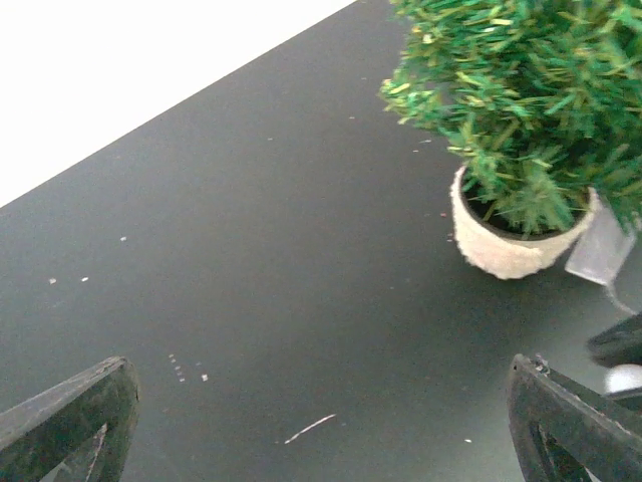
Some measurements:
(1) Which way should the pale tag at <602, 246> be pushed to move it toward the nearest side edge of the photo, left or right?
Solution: right
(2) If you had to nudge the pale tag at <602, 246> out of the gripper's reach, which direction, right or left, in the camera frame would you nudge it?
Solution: right
